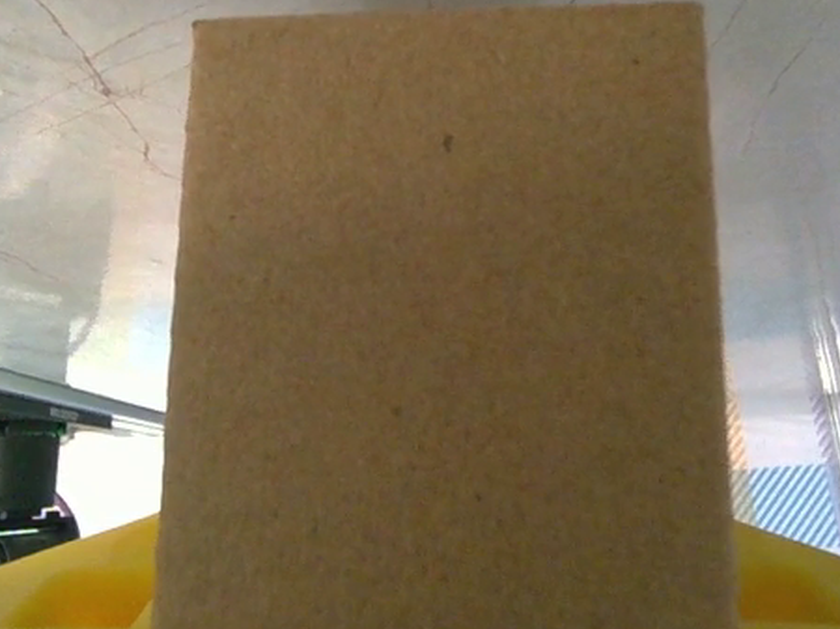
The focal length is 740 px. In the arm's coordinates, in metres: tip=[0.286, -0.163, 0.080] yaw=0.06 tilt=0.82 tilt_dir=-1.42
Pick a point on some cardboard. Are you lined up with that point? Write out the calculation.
Cardboard: pixel (447, 433)
Going straight down, the gripper lands at: (376, 65)
Error right in the picture ≈ 0.002 m
Error up in the picture ≈ 0.040 m (measured in the arm's xy plane; from this camera angle, the point appears below the landing spot)
Picture right, in the arm's axes = (cos(yaw), sin(yaw)) = (cos(0.06), sin(0.06)) = (0.998, 0.060)
Picture up, in the arm's axes = (-sin(yaw), cos(yaw)) = (-0.060, 0.998)
Move = error right × picture right + error up × picture up = 0.002 × (0.998, 0.060) + 0.040 × (-0.060, 0.998) = (0.000, 0.040) m
Target = tip + move = (0.286, -0.163) + (0.000, 0.040) = (0.286, -0.123) m
Length of the move = √(0.000² + 0.040²) = 0.040 m
Lined up (within 0.02 m)? 0.040 ≥ 0.02, so no
